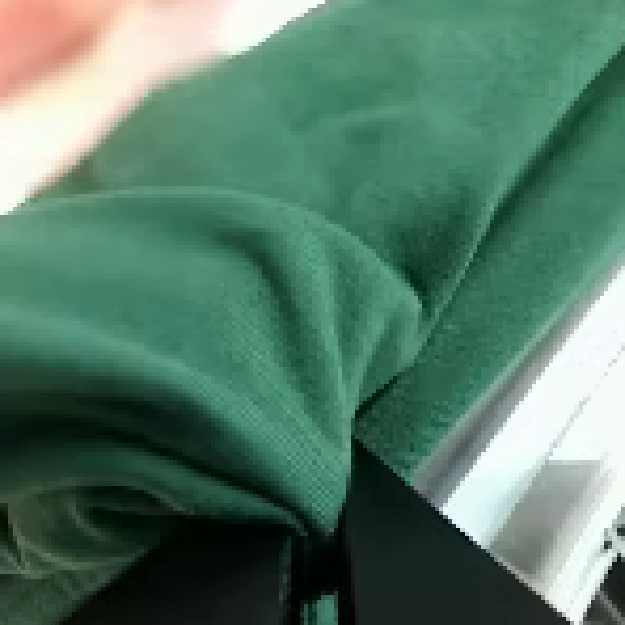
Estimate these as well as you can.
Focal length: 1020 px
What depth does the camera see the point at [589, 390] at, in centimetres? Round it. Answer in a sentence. It's about 75 cm away.
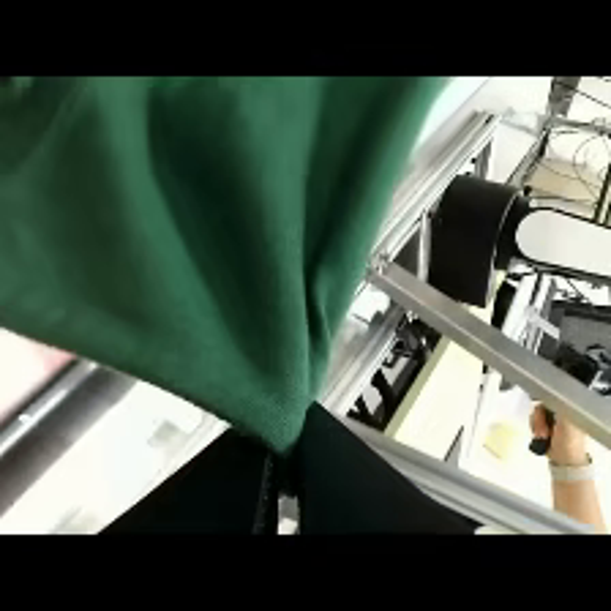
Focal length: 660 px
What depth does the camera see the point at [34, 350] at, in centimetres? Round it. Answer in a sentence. It's about 31 cm away.
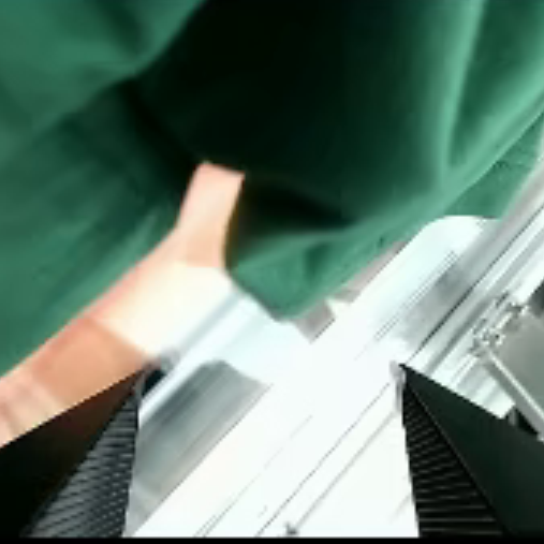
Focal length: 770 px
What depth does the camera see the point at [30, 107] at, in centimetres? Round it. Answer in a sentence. It's about 16 cm away.
